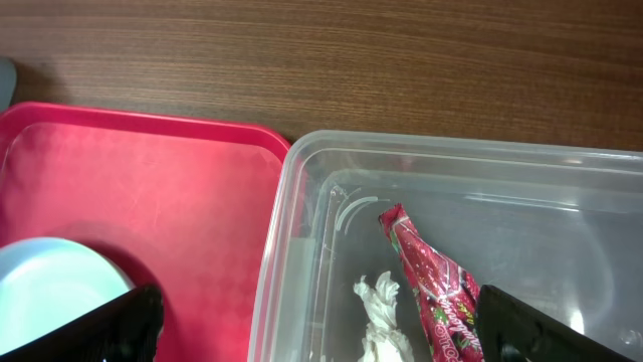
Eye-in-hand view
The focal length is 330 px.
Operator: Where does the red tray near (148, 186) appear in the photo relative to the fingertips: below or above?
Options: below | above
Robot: above
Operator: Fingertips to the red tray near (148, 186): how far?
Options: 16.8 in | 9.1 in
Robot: 9.1 in
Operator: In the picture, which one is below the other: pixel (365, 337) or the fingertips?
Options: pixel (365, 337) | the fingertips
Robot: pixel (365, 337)
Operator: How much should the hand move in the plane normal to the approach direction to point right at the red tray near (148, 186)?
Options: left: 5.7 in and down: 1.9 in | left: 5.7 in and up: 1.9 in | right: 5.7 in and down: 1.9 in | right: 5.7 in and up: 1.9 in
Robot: left: 5.7 in and down: 1.9 in
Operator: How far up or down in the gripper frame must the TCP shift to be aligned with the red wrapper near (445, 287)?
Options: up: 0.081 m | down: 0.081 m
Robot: down: 0.081 m
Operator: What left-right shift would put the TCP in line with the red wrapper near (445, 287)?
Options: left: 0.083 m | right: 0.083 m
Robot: right: 0.083 m
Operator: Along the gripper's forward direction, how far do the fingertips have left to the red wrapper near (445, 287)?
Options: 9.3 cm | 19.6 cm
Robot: 9.3 cm
